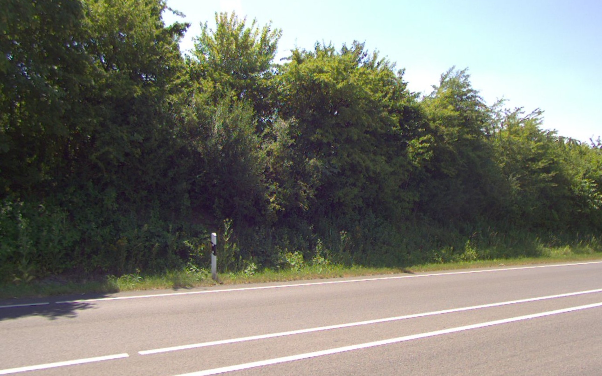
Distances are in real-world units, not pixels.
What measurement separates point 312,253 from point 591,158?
25.3 m

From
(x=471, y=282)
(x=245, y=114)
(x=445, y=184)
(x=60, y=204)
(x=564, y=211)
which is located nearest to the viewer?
(x=471, y=282)

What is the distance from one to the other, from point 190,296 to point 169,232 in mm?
4338

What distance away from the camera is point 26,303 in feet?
23.5

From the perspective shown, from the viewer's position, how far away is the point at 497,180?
2344cm

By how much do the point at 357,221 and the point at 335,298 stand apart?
9.10m

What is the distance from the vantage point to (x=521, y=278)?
468 inches

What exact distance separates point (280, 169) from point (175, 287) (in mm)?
7345

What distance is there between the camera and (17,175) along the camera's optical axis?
1219 centimetres

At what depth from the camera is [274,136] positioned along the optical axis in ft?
60.5

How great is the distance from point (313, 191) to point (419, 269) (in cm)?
596

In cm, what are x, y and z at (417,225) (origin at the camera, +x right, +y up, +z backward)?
(494, -157, -1980)

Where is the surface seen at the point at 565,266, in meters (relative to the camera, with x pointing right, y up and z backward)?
(8.52, -2.44, -15.17)

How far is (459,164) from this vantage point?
22759mm

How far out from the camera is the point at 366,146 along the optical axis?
19005mm

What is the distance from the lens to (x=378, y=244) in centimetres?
1652

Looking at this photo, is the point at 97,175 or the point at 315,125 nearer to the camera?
the point at 97,175

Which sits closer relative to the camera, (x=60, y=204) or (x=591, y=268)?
(x=60, y=204)

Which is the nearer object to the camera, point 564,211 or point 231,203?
point 231,203

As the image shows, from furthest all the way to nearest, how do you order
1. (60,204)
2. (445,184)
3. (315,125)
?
(445,184), (315,125), (60,204)

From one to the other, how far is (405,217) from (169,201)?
10.8m

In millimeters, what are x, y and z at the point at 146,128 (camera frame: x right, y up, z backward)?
(-4522, 1665, -13309)

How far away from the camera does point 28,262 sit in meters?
10.4
